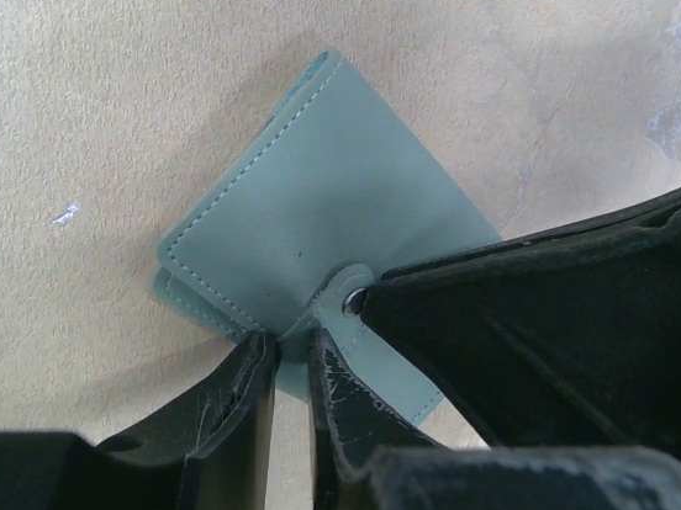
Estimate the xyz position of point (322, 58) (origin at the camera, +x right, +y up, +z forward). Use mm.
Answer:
(-5, 54, 144)

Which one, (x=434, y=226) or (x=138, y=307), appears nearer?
(x=138, y=307)

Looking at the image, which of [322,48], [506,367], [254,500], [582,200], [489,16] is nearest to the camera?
[254,500]

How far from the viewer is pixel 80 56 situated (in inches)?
4.67

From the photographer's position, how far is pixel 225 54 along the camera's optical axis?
134 millimetres

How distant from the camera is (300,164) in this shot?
140 millimetres

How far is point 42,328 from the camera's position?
130mm

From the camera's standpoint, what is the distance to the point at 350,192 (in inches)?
5.75

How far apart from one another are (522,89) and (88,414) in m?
0.170

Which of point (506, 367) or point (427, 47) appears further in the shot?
point (427, 47)

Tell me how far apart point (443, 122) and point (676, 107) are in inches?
4.79

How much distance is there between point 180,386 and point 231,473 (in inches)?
3.34

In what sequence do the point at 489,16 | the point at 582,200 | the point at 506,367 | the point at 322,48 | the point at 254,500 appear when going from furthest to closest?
the point at 582,200 → the point at 489,16 → the point at 322,48 → the point at 506,367 → the point at 254,500

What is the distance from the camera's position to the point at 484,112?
7.01 inches

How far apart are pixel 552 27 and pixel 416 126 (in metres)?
0.063

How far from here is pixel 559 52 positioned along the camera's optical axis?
18.7 centimetres

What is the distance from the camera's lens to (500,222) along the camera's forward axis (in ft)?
0.639

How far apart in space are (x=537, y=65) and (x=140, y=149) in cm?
13.5

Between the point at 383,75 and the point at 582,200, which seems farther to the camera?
the point at 582,200

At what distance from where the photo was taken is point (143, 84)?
12.6 centimetres

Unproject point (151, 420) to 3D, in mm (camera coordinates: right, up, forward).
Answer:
(-30, -26, 81)

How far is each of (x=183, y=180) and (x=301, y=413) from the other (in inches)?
3.38

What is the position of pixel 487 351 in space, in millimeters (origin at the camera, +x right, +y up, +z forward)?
(34, -23, 125)
